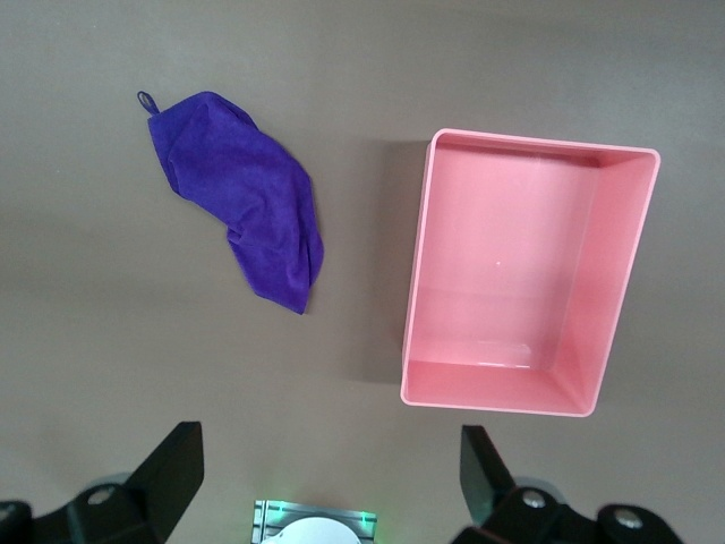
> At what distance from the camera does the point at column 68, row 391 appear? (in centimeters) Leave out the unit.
64.1
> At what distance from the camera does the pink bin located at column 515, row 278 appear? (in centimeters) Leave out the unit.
59.1
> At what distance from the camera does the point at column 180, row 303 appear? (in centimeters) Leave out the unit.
60.3
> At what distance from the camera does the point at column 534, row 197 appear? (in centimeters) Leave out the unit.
56.2
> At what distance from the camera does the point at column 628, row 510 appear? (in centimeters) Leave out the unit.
9.6
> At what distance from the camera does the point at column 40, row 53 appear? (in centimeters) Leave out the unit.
51.5
